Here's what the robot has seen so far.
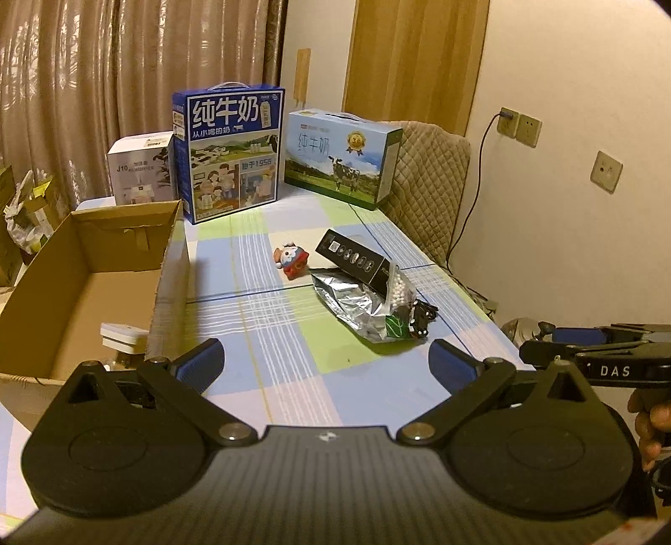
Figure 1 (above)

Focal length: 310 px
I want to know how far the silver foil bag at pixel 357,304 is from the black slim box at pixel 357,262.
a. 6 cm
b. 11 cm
a.
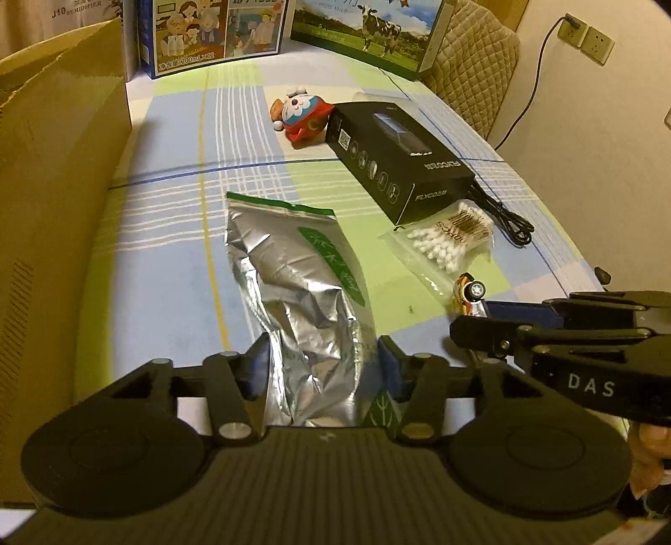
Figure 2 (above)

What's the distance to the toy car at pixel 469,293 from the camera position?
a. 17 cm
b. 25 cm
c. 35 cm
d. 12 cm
a.
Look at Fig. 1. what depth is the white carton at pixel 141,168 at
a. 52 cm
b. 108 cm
a.
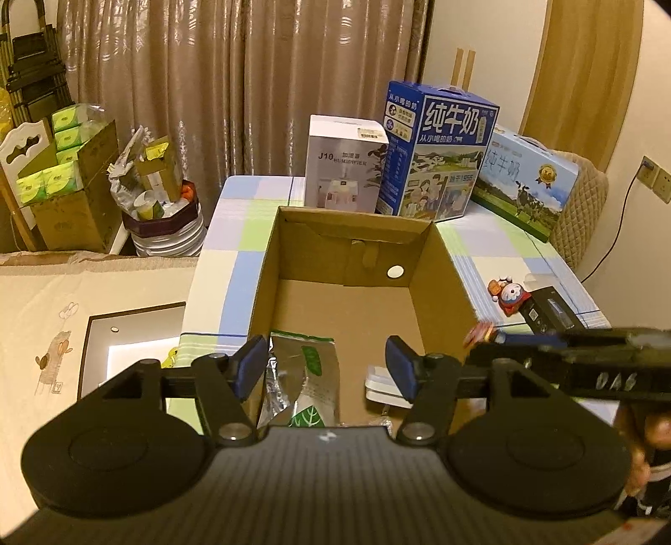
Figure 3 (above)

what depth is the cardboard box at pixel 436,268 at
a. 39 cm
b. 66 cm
a.
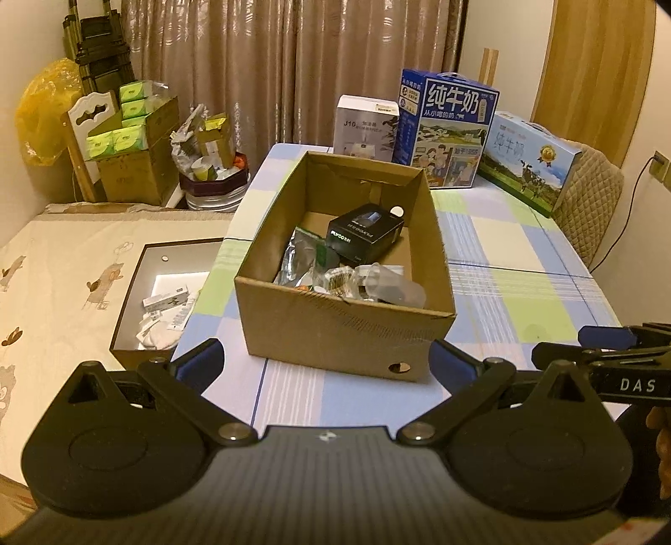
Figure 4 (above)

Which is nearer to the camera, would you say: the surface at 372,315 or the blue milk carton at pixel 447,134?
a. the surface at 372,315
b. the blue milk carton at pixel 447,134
a.
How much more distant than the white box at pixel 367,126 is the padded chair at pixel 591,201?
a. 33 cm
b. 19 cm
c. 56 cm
b.
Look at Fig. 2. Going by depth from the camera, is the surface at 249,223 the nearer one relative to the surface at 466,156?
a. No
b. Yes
b.
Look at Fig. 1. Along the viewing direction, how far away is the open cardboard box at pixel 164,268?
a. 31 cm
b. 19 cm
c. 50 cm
a.
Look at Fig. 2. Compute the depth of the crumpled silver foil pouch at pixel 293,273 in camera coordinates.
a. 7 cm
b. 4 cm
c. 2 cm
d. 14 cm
d.
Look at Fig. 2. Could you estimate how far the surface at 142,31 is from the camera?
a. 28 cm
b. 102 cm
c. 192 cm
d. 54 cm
a.
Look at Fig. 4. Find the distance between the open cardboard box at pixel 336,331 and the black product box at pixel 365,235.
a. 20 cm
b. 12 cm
a.
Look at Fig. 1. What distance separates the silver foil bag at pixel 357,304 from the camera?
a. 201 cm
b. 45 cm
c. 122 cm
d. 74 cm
b.
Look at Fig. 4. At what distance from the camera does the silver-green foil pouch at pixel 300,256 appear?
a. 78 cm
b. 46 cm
b.
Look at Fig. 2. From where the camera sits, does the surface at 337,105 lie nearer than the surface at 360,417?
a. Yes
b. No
b.
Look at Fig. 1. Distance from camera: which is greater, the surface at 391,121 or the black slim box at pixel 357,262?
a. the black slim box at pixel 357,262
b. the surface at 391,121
b.
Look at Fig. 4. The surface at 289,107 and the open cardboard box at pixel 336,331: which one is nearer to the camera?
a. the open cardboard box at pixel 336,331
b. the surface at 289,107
a.
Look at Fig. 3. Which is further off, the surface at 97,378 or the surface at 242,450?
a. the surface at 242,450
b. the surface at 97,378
b.
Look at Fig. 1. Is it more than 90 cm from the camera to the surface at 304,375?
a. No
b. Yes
a.
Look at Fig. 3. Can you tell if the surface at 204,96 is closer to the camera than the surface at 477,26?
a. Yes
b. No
b.
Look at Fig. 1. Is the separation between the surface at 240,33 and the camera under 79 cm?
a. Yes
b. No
b.
